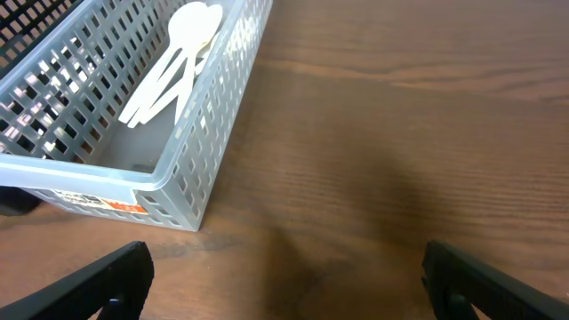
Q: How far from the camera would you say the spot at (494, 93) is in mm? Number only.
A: 278
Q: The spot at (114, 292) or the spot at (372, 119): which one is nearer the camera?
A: spot at (114, 292)
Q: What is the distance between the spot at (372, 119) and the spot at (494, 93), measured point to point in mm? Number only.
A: 130
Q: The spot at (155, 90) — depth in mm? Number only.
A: 276
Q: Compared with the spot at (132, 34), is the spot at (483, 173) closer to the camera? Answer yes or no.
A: yes
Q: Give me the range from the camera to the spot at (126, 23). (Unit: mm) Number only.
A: 261
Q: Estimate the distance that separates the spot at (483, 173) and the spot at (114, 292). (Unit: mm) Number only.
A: 256
